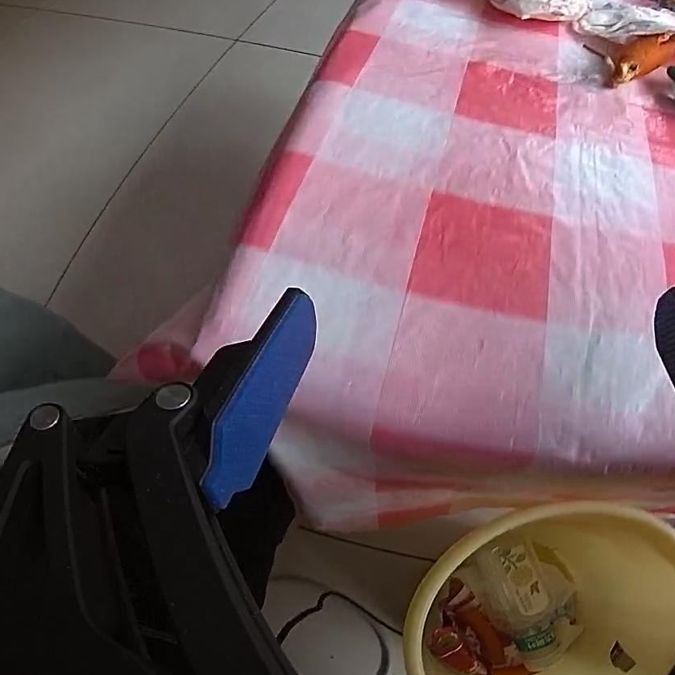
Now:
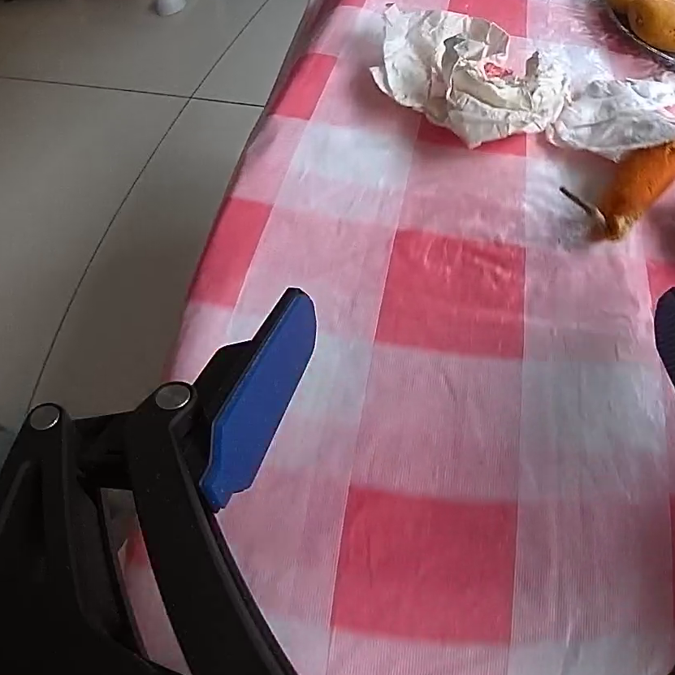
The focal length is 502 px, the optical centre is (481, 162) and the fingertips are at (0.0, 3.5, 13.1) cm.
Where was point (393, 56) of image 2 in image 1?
out of view
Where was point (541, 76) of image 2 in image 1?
out of view
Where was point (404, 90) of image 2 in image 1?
out of view
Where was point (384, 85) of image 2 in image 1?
out of view
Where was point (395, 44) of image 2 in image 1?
out of view
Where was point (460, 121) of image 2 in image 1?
[517, 0]
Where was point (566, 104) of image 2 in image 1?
[588, 9]
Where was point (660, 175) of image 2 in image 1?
[653, 52]
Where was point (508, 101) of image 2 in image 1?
out of view
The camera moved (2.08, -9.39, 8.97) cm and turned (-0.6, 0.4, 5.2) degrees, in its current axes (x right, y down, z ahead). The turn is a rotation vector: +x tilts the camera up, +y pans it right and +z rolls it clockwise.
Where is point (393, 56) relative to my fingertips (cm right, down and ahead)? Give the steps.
In image 1: out of view, so can't triangulate
Depth by eye ≈ 27.0 cm
Right of the camera ≈ -4.9 cm
Down from the camera ≈ -5.8 cm
Offset = (right, down, depth) − fingertips = (-4.9, -5.8, 27.0) − (0.0, 3.5, 13.1) = (-4.9, -9.3, 13.9) cm
Between the fingers? no
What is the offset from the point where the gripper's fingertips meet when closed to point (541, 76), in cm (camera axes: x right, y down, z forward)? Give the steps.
In image 1: out of view, so can't triangulate
Depth by eye ≈ 25.7 cm
Right of the camera = (x − centre x) × depth ÷ focal length = (541 − 481) × 25.7 ÷ 502 = 3.1 cm
Down from the camera = (y − centre y) × depth ÷ focal length = (76 − 162) × 25.7 ÷ 502 = -4.4 cm
Offset = (right, down, depth) − fingertips = (3.1, -4.4, 25.7) − (0.0, 3.5, 13.1) = (3.1, -7.9, 12.6) cm
Between the fingers? no
